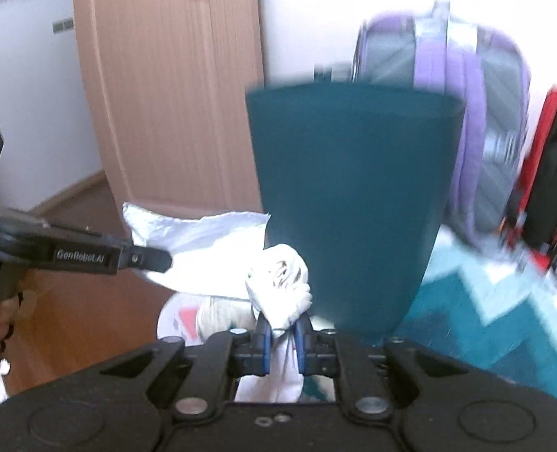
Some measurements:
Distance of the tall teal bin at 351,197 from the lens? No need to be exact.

About 273 millimeters.

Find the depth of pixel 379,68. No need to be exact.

About 466 millimeters.

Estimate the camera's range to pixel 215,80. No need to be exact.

About 777 millimeters.

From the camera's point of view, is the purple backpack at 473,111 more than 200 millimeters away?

Yes.

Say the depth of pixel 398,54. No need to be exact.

About 431 millimeters.

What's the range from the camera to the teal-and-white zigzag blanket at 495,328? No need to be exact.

About 357 millimeters.

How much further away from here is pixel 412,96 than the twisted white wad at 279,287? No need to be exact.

About 243 millimeters.

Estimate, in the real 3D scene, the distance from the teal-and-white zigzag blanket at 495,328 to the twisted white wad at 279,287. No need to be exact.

About 412 millimeters.

